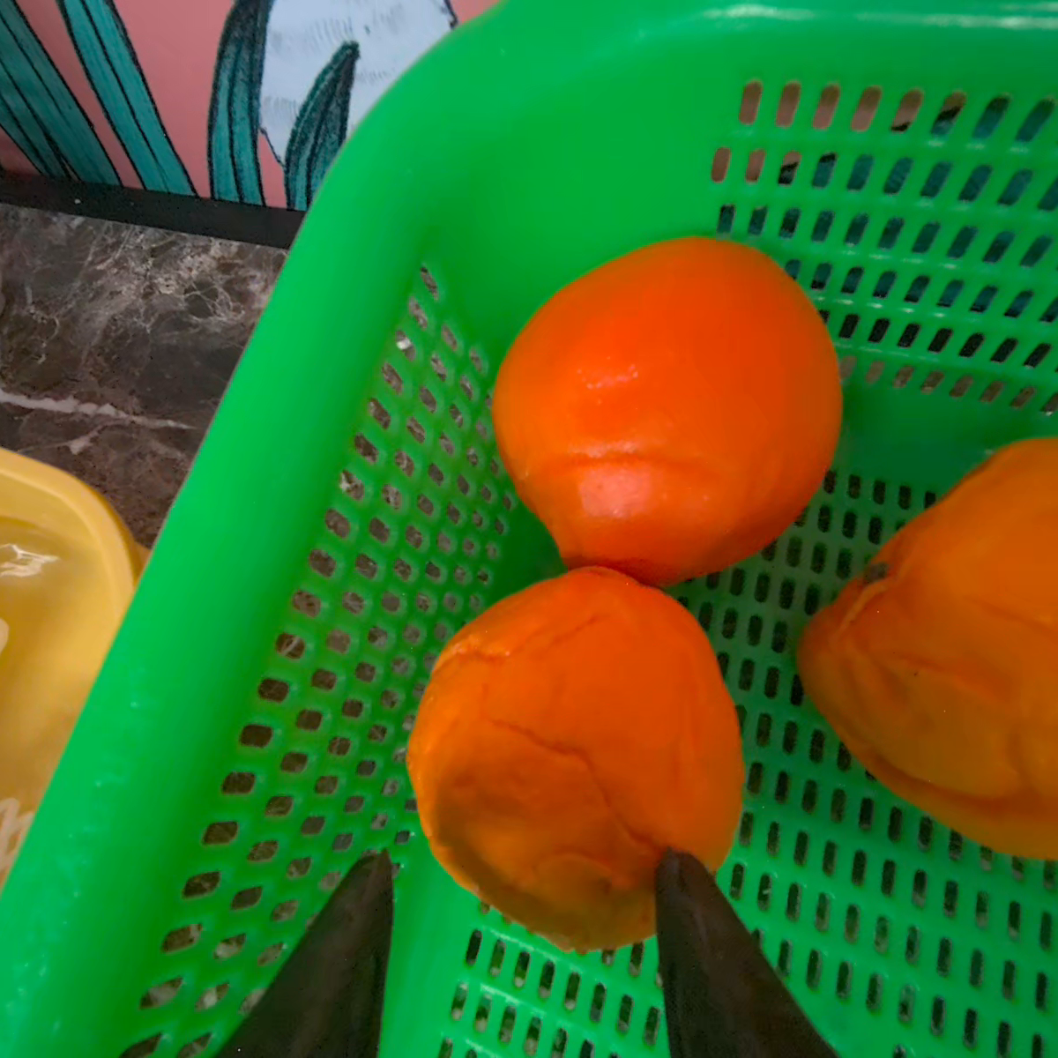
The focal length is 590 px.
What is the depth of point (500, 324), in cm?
14.4
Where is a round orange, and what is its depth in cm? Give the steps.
Location: (575, 743)
Endpoints: (458, 881), (703, 633)
Size in pixels = sqrt((703 - 458)^2 + (881 - 633)^2) = 349 px
Real size ≈ 6.0 cm
Depth = focal length * real size / size in pixels = 590 * 6.0 / 349 = 10.1 cm
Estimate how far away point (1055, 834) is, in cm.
10.3
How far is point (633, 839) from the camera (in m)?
0.095
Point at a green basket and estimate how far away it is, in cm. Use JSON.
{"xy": [1057, 200], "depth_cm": 12.2}
